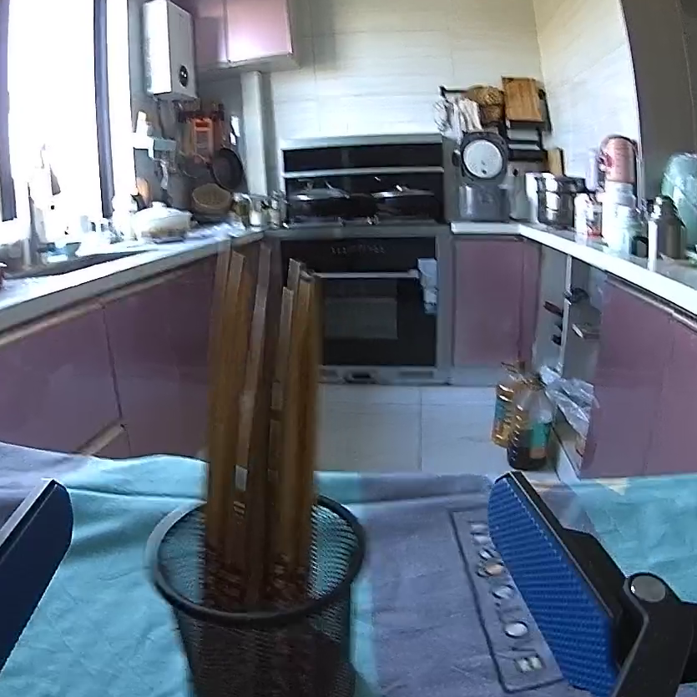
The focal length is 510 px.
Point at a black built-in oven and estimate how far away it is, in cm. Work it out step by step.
Position in the image: (378, 285)
Endpoints: (360, 236), (360, 366)
Span in the image = 366 − 236 = 130 px
Real span ≈ 65.5 cm
Distance from the camera = focal length × real span / span in the image = 510 × 65.5 / 130 = 257.0 cm
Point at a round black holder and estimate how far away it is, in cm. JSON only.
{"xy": [271, 676], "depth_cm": 17.5}
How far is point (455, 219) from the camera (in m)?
2.497
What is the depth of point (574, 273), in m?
1.541
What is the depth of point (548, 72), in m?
2.309
